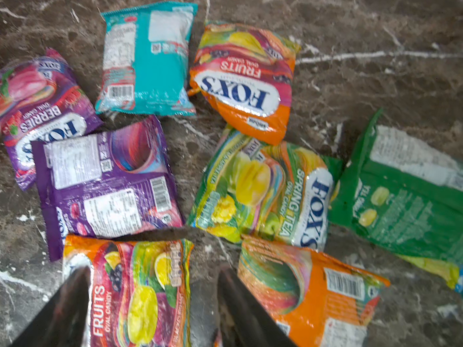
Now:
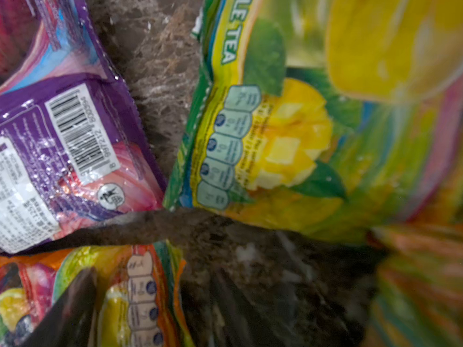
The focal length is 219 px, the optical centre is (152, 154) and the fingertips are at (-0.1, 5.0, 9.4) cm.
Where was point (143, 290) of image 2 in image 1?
[176, 254]
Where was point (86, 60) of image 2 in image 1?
[164, 167]
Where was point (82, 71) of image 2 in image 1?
[163, 171]
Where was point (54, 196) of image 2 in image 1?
[144, 214]
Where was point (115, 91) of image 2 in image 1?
[170, 179]
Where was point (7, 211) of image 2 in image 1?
[122, 217]
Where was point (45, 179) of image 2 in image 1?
[143, 207]
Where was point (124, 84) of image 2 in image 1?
[173, 176]
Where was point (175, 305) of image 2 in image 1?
[185, 260]
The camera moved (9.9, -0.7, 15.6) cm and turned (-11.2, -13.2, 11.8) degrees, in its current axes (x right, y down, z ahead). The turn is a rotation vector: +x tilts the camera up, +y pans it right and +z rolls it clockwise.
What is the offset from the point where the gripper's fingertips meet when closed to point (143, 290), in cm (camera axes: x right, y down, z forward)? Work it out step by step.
In image 1: (176, 254)
Lens distortion: small
Without the rotation = (176, 254) rotated by (11.2, 13.2, -11.8) degrees = (242, 199)
Shift in x = 242 − 143 = 99 px
Pixels from centre = 242 − 152 = 90 px
Depth = (focal length × move right − pixels from centre × move ahead) / shift = (219 × 9.9 − 90 × 15.6) / 99 = (2168.1 − 1404) / 99 = 764.1 / 99 = 7.7 cm
Right of the camera ≈ -0.3 cm
Down from the camera ≈ 4.5 cm
From the fingertips = (right, down, depth) − fingertips = (-0.3, 4.5, 7.7) − (-0.1, 5.0, 9.4) = (-0.2, -0.5, -1.7) cm
Is that point where the fingertips would close? maybe
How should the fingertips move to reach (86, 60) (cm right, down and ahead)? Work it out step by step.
In image 1: (164, 167)
Lens distortion: small
Without the rotation = (164, 167) rotated by (11.2, 13.2, -11.8) degrees = (214, 115)
Shift in x = 214 − 86 = 128 px
Pixels from centre = 214 − 152 = 62 px
Depth = (focal length × move right − pixels from centre × move ahead) / shift = (219 × 9.9 − 62 × 15.6) / 128 = (2168.1 − 967.2) / 128 = 1200.9 / 128 = 9.4 cm
Right of the camera ≈ -2.8 cm
Down from the camera ≈ -3.8 cm
From the fingertips = (right, down, depth) − fingertips = (-2.8, -3.8, 9.4) − (-0.1, 5.0, 9.4) = (-2.7, -8.8, 0.0) cm
Is that point where the fingertips would close? no
